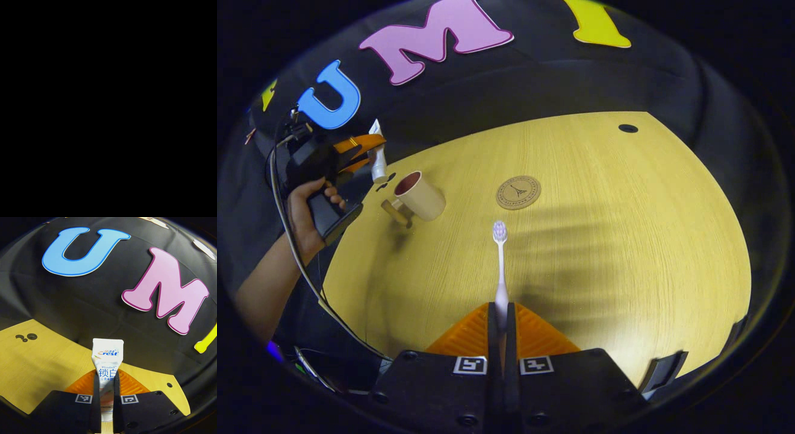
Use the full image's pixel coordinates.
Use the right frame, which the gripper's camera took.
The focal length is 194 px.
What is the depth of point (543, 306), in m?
0.230
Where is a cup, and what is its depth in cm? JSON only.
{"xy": [419, 195], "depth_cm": 36.6}
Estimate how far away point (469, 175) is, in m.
0.472
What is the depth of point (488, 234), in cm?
34.1
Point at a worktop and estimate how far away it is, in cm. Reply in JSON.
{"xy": [619, 241], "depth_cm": 23.8}
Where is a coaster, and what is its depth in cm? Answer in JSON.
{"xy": [518, 192], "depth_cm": 37.2}
